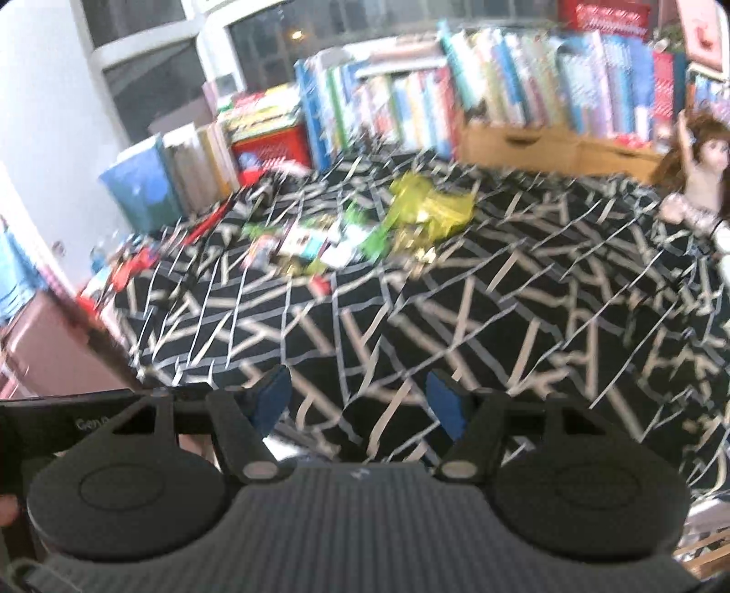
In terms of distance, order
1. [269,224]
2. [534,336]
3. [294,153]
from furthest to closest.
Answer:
[294,153] → [269,224] → [534,336]

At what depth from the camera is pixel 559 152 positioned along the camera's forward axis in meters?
0.578

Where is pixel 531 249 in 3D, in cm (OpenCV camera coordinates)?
(25.0, -6.1, 45.6)

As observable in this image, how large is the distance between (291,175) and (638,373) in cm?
79.9

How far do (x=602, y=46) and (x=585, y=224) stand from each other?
15.34 inches

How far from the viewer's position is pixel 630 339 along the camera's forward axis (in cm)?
30.5

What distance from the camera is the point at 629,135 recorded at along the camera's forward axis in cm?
49.6

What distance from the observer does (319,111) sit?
2.376 feet

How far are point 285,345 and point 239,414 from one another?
1.168ft

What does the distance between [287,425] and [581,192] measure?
2.087 feet

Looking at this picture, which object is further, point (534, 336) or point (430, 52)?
point (430, 52)

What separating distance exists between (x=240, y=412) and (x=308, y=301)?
1.313ft

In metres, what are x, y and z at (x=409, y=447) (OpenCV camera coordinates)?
(0.045, 0.150, 0.299)

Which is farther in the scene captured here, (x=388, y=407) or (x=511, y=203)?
(x=511, y=203)

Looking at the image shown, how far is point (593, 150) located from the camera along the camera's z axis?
542mm

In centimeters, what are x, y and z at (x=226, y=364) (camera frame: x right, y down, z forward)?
(-17.8, 9.8, 41.9)

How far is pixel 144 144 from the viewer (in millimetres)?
582

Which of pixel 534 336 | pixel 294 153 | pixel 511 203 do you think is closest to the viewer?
pixel 534 336

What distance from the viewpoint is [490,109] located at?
0.633m

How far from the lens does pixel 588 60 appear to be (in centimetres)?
43.5

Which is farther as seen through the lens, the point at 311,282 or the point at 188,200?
the point at 188,200

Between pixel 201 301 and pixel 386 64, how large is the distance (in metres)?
0.615

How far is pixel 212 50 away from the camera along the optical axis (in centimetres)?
83.9
